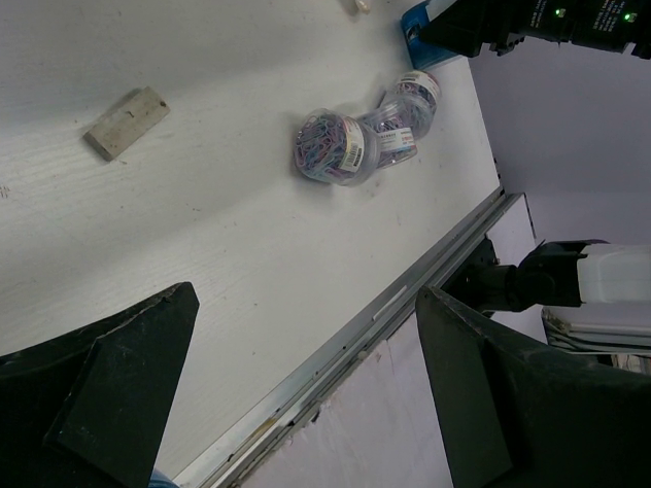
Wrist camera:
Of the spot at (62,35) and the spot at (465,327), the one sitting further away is the spot at (62,35).
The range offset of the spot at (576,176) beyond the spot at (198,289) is 16 inches.
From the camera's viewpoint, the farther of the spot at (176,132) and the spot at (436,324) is the spot at (176,132).
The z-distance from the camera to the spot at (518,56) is 26 inches.
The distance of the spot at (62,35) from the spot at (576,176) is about 29 inches.
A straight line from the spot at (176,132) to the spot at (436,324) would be 9 inches long.
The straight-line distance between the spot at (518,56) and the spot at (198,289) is 25 inches.
